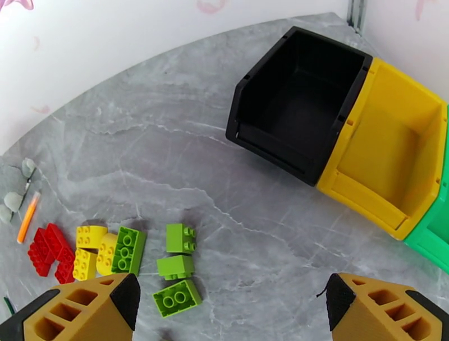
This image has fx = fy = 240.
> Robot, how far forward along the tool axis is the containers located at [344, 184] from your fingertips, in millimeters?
128
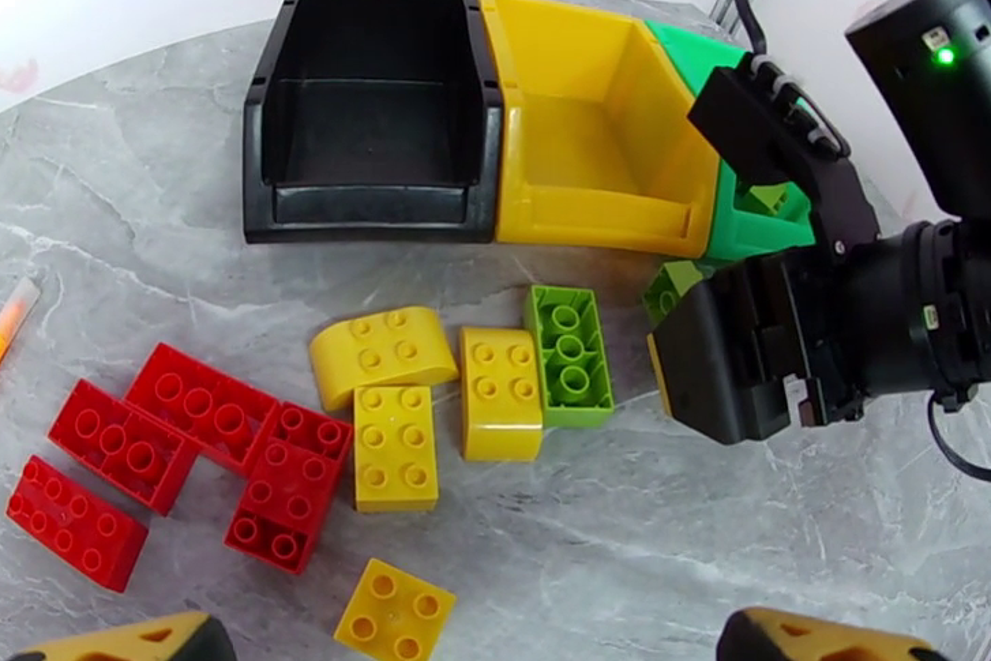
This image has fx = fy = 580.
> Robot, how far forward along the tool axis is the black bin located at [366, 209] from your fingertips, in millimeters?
203
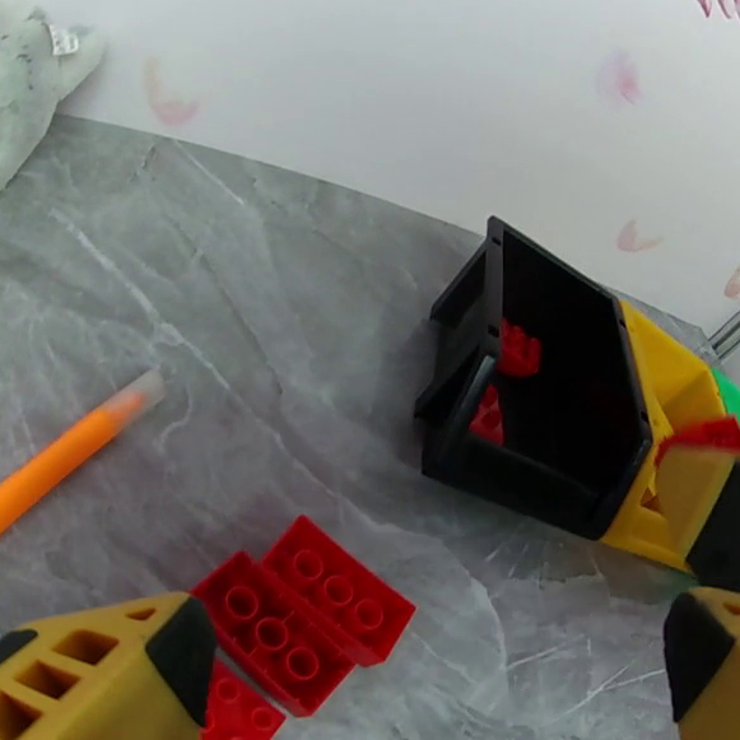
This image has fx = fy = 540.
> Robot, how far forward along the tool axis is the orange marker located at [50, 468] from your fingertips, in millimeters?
72
